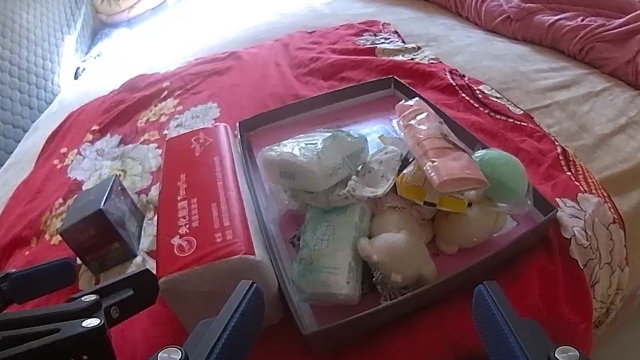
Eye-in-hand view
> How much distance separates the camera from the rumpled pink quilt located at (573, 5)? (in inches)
It's roughly 23.1 in from the lens.
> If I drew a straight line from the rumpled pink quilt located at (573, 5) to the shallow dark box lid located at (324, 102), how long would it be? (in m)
Somewhere around 0.622 m.
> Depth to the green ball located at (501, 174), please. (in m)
That's 0.245 m.
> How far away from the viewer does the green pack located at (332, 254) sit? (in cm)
Looks like 22.4 cm.
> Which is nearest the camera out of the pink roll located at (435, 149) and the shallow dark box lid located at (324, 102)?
Pretty sure it's the pink roll.
